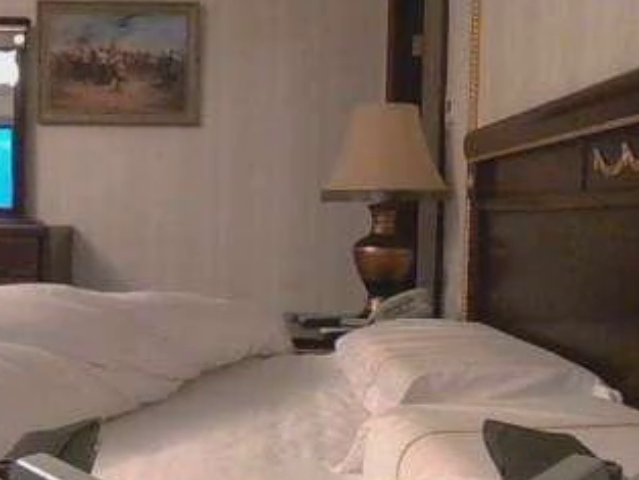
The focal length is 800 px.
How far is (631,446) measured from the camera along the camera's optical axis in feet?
3.063

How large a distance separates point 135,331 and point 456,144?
5.107 feet

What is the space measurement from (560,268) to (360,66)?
2.549 meters

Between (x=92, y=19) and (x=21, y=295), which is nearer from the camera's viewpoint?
(x=21, y=295)

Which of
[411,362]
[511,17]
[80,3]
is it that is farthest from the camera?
[80,3]

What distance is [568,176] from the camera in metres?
1.657

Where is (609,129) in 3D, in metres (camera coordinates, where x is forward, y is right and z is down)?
(1.458, 0.510, -0.195)

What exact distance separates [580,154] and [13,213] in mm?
3025

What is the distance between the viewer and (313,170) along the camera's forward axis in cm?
403.0

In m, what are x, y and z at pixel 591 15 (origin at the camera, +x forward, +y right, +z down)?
(1.676, 0.549, -0.457)

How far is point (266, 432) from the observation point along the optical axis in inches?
53.97

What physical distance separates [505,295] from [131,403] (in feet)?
3.334

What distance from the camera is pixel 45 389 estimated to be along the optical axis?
1204mm

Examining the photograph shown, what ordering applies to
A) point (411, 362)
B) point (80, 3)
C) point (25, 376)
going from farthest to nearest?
point (80, 3), point (411, 362), point (25, 376)

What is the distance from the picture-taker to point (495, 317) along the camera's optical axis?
2130mm

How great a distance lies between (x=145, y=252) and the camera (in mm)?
3950

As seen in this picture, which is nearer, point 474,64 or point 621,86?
point 621,86

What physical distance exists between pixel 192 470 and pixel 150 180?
2.952m

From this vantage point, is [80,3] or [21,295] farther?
[80,3]

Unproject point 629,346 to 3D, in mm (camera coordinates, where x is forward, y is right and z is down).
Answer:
(1390, 521, 180)

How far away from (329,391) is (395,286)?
108.0cm

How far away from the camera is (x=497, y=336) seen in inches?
71.30

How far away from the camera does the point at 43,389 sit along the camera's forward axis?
3.936 feet
